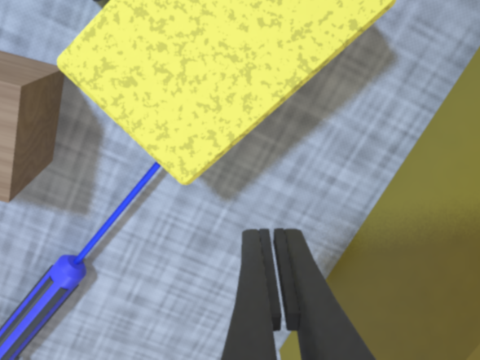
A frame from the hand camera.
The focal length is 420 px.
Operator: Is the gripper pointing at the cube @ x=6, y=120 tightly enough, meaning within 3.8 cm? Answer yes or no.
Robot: no
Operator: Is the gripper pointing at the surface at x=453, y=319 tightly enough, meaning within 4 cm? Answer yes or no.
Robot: no
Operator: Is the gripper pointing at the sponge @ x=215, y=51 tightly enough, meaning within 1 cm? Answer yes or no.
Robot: no
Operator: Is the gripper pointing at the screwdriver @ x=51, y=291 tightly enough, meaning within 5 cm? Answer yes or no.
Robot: no
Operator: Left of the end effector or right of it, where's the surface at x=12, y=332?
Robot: left
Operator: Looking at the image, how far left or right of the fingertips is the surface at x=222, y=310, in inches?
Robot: 0.5 in to the left
